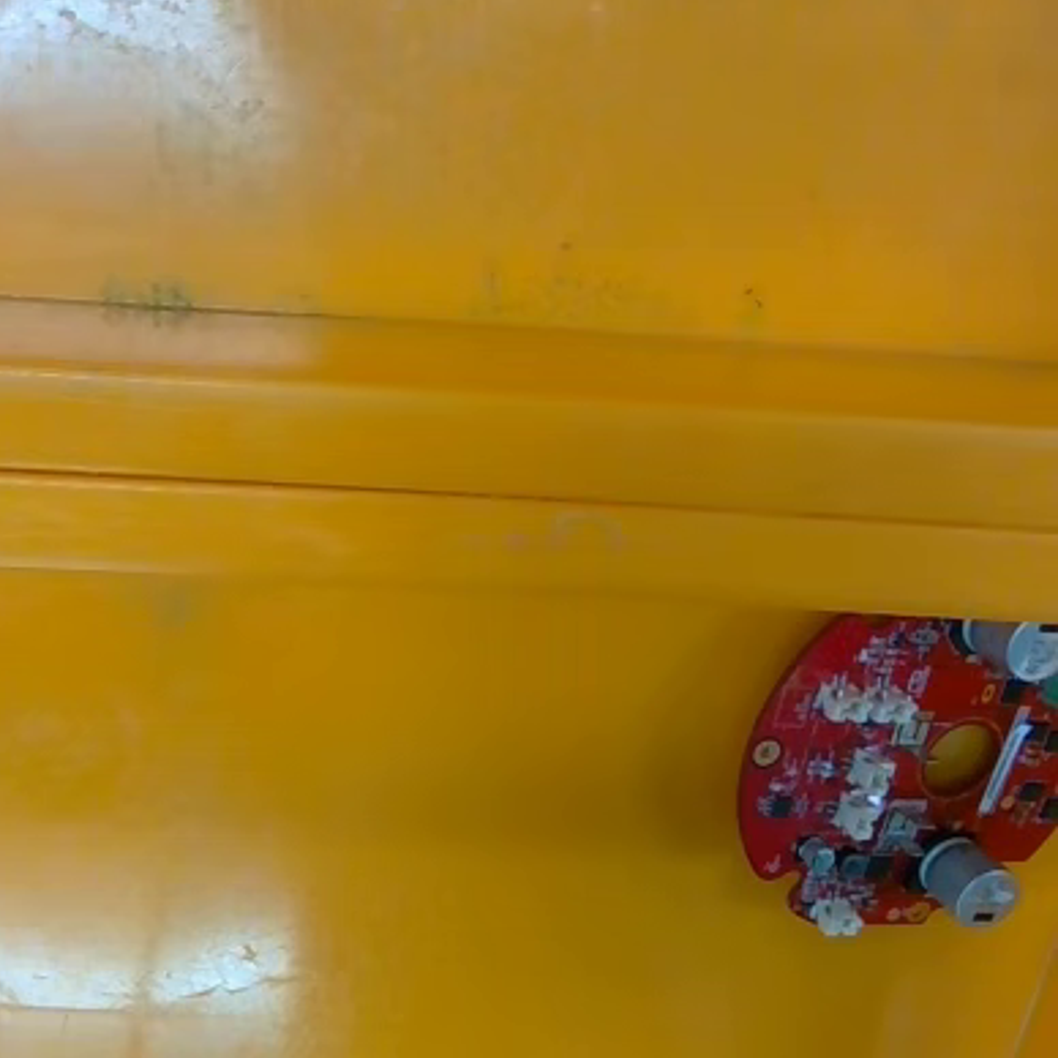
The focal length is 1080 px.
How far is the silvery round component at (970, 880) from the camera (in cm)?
24.9
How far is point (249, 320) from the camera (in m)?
0.212
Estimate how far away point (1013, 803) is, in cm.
25.3
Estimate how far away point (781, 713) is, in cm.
23.0
